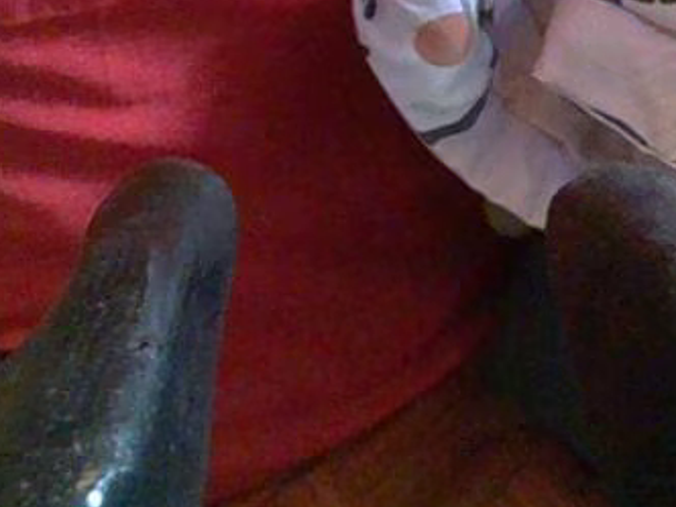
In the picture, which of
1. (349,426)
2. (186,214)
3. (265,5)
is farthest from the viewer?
(349,426)

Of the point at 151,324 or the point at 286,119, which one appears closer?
the point at 151,324

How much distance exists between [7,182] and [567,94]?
0.237 meters

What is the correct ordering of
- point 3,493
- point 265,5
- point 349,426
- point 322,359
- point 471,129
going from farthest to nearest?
point 349,426 > point 322,359 > point 471,129 > point 265,5 > point 3,493

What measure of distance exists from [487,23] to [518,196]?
90 mm

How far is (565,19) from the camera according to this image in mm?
348

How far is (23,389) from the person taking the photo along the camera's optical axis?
64 mm

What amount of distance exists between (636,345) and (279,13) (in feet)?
0.951

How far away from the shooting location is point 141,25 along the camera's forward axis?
29.8 centimetres

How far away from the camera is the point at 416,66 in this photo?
359mm

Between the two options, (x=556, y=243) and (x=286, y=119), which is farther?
(x=286, y=119)

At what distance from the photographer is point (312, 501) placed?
0.661 m

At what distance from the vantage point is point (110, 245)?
7.9 centimetres

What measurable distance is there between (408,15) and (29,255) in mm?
200

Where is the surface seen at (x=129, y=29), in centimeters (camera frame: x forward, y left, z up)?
(29.7, 7.8, 8.3)

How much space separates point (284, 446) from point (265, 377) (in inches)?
3.45

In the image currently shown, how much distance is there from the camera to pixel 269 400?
1.903 ft

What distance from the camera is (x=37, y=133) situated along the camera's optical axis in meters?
0.315

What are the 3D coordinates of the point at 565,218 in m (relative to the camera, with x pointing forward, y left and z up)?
(0.102, -0.028, 0.004)

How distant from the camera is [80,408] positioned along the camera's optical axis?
0.203ft

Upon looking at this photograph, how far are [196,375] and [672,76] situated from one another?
314 mm

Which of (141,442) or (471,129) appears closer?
(141,442)

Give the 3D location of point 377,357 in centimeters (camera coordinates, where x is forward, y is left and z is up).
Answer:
(63.2, -2.8, -7.7)
